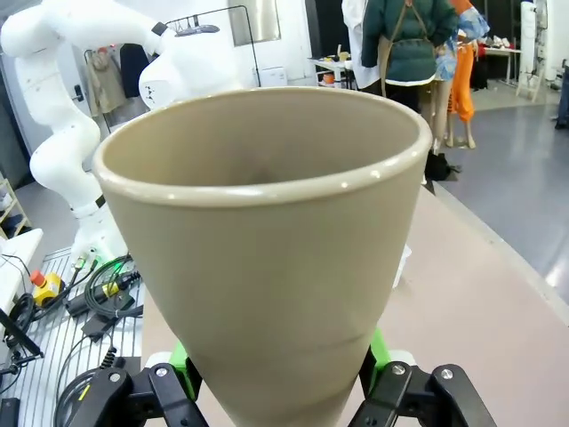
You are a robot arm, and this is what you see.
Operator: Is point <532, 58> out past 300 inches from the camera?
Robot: No.
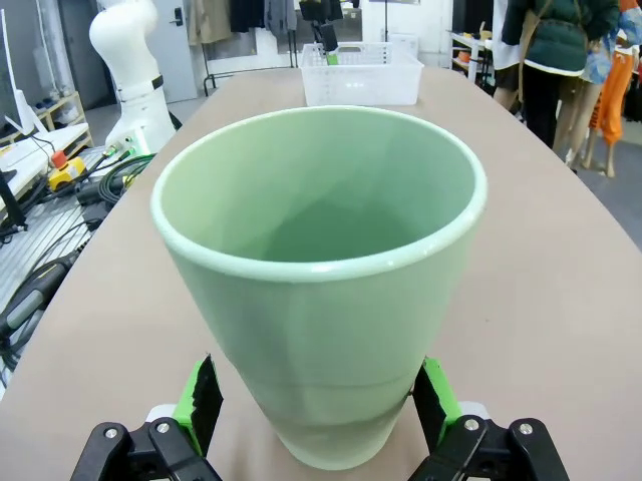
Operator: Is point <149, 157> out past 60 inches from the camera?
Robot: No.
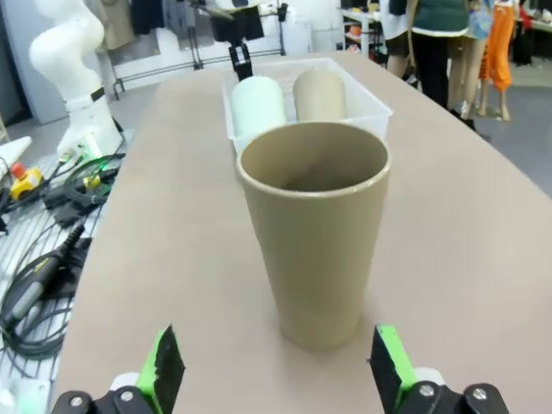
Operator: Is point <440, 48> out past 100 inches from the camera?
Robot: No.
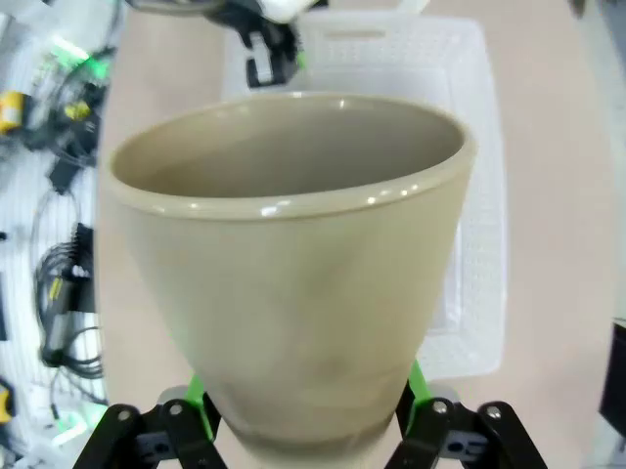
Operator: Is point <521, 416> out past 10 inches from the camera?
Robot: Yes.
